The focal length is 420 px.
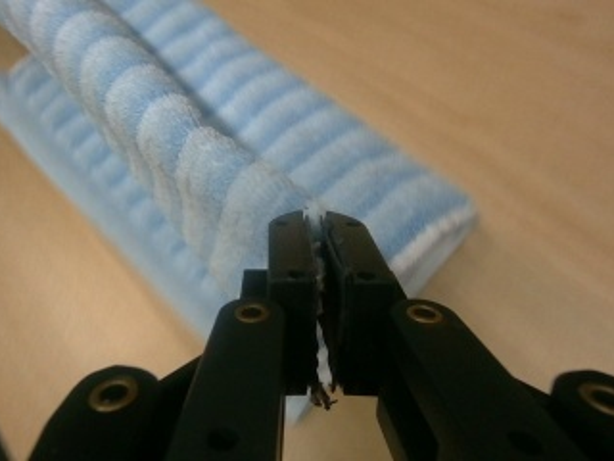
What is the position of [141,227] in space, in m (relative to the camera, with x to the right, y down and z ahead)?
(-0.084, -0.001, 0.204)

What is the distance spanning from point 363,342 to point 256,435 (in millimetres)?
35

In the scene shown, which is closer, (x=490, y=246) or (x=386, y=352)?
(x=386, y=352)

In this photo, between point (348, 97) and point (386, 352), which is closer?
point (386, 352)

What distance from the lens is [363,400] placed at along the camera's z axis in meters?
0.170

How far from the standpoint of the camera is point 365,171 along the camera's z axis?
7.90 inches

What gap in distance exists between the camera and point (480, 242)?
0.637 feet

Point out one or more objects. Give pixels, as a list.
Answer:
- towel [154,145]

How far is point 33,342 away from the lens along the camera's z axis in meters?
0.184

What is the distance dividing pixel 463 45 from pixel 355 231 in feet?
0.621

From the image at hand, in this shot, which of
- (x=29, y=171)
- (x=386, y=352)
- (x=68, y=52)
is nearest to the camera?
(x=386, y=352)

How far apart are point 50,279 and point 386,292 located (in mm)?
184

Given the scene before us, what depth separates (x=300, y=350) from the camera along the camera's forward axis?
8.0 cm

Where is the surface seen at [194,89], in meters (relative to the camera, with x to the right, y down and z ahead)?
(-0.063, -0.079, 0.229)

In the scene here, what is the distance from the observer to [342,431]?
165 mm

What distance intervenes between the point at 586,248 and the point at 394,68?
13.1 centimetres

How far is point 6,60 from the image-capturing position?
10.16 inches

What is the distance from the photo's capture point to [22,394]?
0.576 ft
